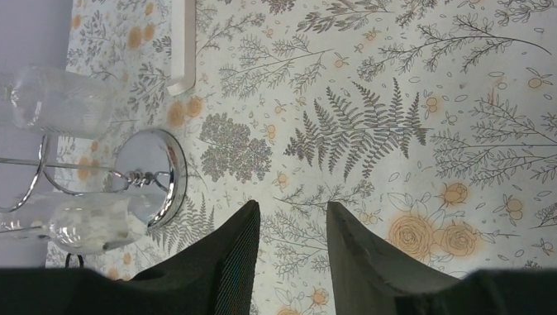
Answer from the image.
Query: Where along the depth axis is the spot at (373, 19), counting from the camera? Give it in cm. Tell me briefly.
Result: The spot at (373, 19) sits 35.5 cm from the camera.
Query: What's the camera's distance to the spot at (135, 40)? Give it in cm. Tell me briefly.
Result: The depth of the spot at (135, 40) is 60.5 cm.
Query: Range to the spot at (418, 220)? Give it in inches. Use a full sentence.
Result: From the viewpoint of this photo, the spot at (418, 220) is 12.5 in away.
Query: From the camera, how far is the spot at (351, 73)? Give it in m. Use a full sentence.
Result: The camera sees the spot at (351, 73) at a depth of 0.365 m.
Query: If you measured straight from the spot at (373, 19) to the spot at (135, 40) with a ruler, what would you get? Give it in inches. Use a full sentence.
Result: Taking depth into account, the spot at (373, 19) and the spot at (135, 40) are 16.5 in apart.
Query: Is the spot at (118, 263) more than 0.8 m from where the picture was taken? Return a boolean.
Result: False
